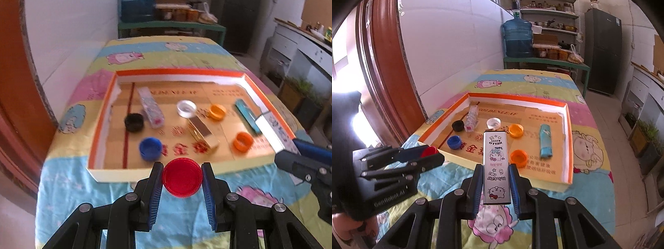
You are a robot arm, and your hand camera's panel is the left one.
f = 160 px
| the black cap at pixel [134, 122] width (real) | 29 millimeters. |
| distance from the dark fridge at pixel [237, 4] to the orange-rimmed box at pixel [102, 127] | 2319 millimeters. |
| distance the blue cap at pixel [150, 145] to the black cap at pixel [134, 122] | 47 millimeters. |
